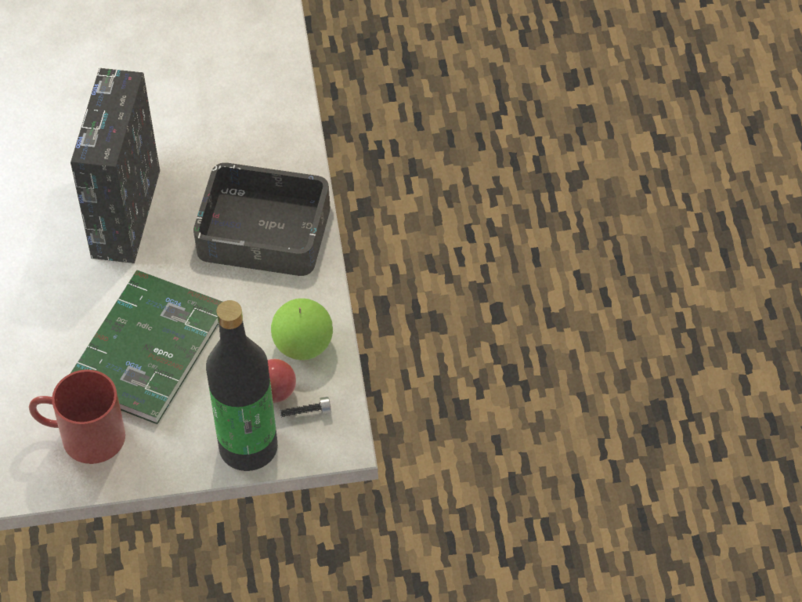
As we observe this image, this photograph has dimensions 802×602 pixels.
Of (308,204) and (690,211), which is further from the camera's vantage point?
(690,211)

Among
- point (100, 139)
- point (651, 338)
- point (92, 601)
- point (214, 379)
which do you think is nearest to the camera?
point (214, 379)

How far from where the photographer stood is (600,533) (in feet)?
13.304

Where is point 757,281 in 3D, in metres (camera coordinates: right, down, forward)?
(0.651, -0.035, 4.352)

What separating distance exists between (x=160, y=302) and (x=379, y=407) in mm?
1092

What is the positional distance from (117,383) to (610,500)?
1252 millimetres

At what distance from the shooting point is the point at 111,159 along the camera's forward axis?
3071mm

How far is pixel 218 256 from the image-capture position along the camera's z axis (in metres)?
3.218

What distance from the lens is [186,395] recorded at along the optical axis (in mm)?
3109

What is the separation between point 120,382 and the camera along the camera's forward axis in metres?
3.102

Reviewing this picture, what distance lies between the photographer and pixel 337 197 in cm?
448.7

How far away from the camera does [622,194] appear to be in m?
4.476

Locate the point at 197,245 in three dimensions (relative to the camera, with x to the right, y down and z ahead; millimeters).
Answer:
(-274, -74, 3212)

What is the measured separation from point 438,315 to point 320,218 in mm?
1133

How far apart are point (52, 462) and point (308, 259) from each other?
439 mm

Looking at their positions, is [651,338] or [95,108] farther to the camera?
[651,338]

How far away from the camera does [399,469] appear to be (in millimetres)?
4137

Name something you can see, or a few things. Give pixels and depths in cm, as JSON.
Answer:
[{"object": "bin", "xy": [262, 219], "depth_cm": 327.0}, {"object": "box", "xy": [116, 165], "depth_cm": 306.6}]
